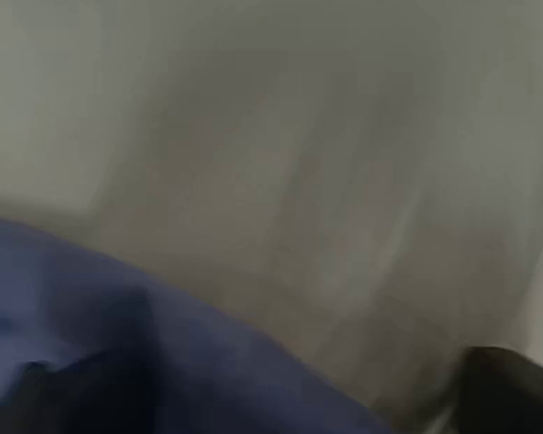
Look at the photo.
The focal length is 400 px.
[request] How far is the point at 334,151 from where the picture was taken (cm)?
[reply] That's 10.6 cm.
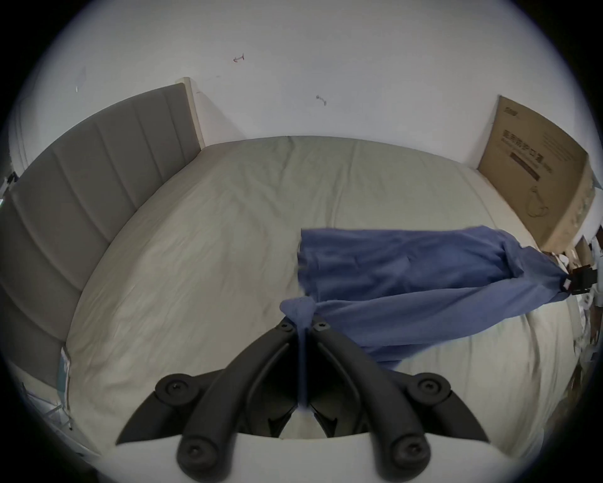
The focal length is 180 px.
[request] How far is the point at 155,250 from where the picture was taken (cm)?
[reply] That's 28.7 cm.
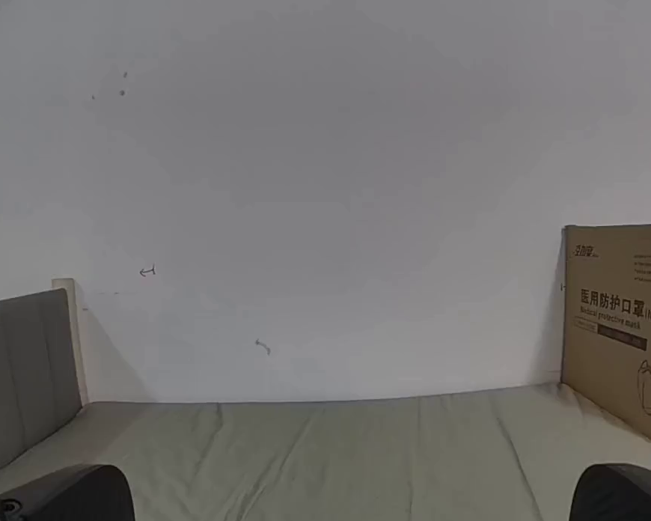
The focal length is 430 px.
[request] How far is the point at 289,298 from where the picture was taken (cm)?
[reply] That's 117.2 cm.
